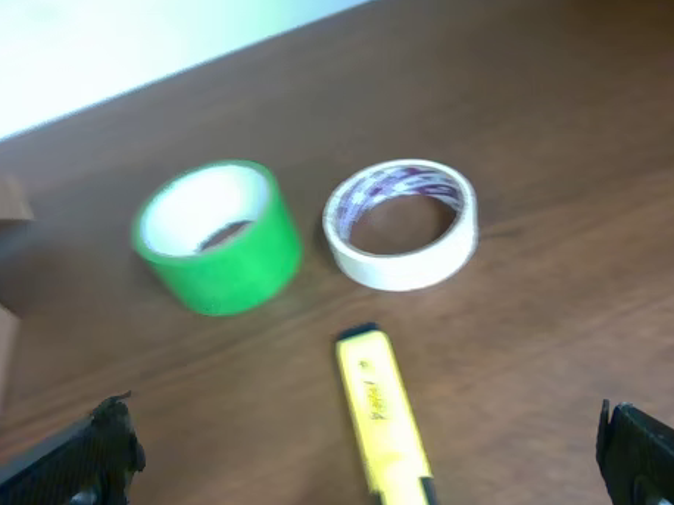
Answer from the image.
Which way, left or right, should a helper shove the green tape roll near column 222, row 277, as seen by the camera, so the gap between it and the gripper grows?
left
Suppose the green tape roll near column 222, row 277 leans over sideways onto the pale tape roll near column 412, row 270. Which side of the green tape roll near column 222, row 277 should be propped, right or left, camera's view?
right
